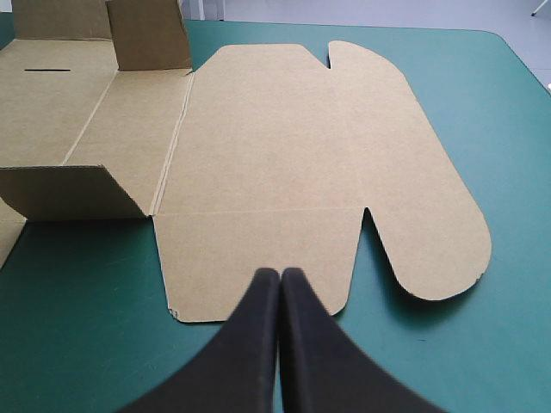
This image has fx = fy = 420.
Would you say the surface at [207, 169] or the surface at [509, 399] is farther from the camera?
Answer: the surface at [207, 169]
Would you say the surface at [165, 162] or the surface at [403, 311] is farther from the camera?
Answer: the surface at [165, 162]
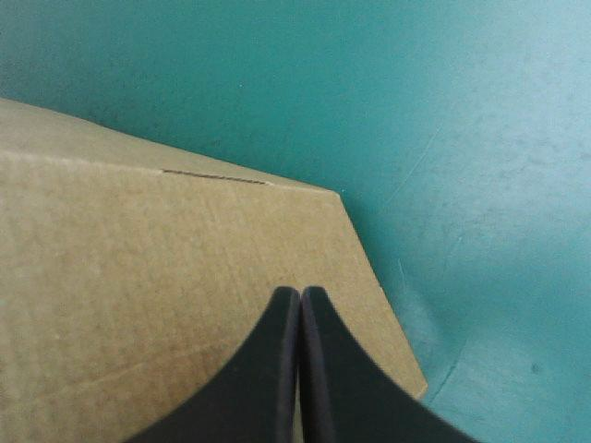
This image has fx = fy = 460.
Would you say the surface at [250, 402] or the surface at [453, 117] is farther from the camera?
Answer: the surface at [453, 117]
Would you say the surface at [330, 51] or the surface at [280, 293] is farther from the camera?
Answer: the surface at [330, 51]
